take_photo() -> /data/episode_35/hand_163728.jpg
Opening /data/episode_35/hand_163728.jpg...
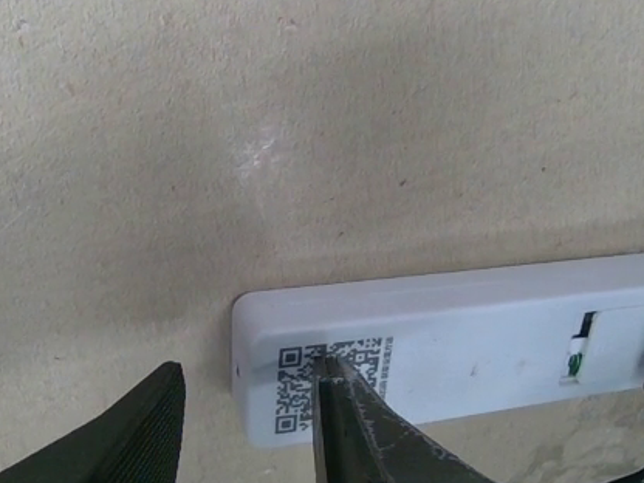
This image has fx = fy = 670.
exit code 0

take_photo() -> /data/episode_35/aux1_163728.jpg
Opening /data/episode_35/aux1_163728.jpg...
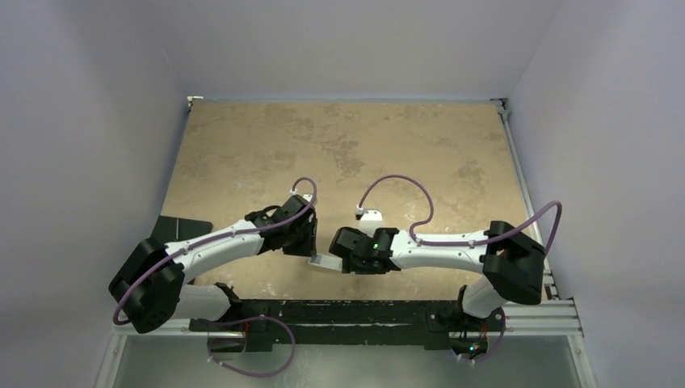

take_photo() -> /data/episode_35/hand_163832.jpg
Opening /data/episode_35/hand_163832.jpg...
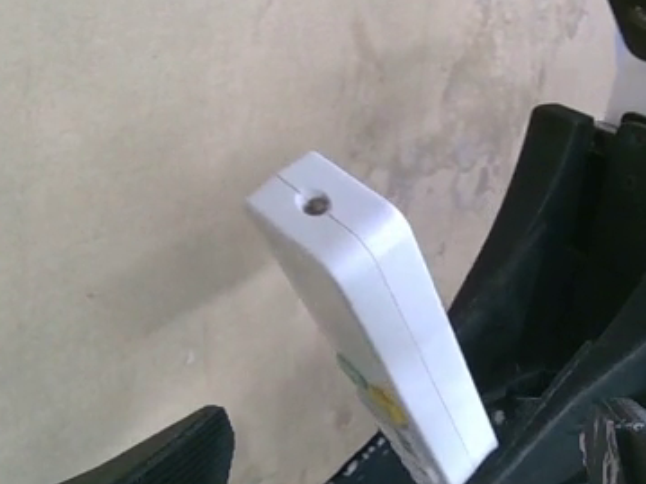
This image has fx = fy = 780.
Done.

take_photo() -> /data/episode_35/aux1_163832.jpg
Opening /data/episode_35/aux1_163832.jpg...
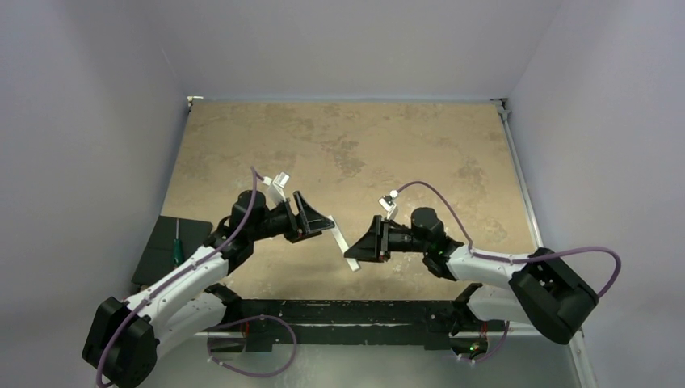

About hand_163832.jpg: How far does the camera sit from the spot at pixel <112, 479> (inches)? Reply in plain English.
Looks like 4.1 in.
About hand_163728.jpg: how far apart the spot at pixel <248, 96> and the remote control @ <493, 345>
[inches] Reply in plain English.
Close to 3.4 in.
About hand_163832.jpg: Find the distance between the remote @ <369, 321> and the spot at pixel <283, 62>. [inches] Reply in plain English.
About 8.1 in apart.
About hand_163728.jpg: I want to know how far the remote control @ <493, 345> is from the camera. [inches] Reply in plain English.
Somewhere near 6.7 in.
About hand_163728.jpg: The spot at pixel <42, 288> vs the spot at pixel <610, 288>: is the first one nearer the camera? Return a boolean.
true
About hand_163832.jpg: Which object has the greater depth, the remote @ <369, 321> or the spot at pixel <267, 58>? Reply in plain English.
Looks like the spot at pixel <267, 58>.
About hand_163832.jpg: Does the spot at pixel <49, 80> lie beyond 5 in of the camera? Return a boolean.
true
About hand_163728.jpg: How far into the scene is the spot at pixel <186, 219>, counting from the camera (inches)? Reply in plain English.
Roughly 6.0 in.
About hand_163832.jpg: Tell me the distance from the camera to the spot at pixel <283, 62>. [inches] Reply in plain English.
About 13.2 in.
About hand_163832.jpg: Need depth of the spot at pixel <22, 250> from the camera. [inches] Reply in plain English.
It's 9.9 in away.
